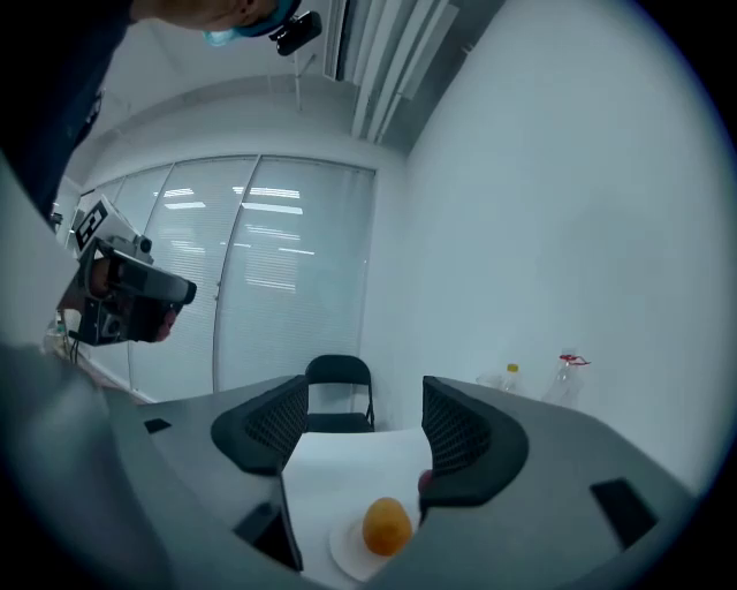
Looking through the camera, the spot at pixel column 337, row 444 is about 385 millimeters away.
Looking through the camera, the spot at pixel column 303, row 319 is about 1267 millimeters away.
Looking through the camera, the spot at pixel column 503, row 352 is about 438 millimeters away.
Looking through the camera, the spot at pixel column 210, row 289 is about 1123 millimeters away.
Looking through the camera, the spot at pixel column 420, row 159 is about 1232 millimeters away.
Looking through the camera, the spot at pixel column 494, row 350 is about 473 millimeters away.
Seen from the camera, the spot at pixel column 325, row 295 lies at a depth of 1319 millimeters.
